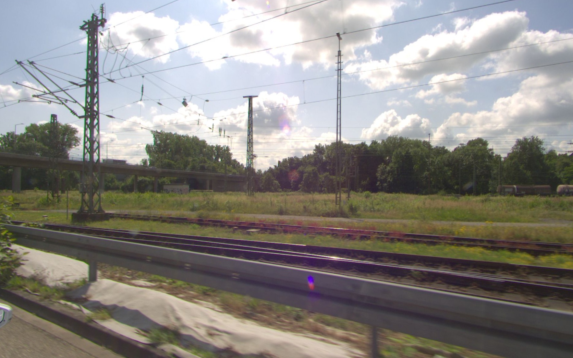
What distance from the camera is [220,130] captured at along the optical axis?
34.6 metres

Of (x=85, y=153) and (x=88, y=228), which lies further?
(x=85, y=153)

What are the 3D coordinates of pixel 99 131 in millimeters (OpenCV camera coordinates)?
(-10302, -2520, 17904)

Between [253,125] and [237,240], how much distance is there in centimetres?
3496

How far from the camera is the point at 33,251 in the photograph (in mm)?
5919

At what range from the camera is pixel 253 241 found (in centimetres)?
1013

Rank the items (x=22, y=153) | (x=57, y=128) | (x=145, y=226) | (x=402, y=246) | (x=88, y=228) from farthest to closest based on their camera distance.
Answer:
(x=22, y=153) → (x=57, y=128) → (x=145, y=226) → (x=88, y=228) → (x=402, y=246)

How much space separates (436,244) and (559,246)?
3798 mm

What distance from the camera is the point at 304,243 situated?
33.9ft

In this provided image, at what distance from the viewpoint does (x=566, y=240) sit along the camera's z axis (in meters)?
11.1

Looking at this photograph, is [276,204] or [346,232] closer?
[346,232]

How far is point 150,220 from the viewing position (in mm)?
17543

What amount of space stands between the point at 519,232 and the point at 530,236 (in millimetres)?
386

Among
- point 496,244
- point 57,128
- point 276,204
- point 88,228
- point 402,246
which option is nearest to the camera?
point 402,246

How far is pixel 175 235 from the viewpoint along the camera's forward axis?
11.6 metres

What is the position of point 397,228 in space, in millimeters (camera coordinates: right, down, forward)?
(5127, 2172, 14498)

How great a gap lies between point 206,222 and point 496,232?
522 inches

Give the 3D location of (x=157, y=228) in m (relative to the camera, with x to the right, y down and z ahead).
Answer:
(-5.82, 2.17, 14.51)

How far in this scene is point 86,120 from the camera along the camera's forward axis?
58.1 ft

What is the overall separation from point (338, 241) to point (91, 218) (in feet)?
44.1

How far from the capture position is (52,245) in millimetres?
4851

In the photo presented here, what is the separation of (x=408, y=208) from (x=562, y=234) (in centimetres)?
1287

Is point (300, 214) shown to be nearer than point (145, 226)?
No
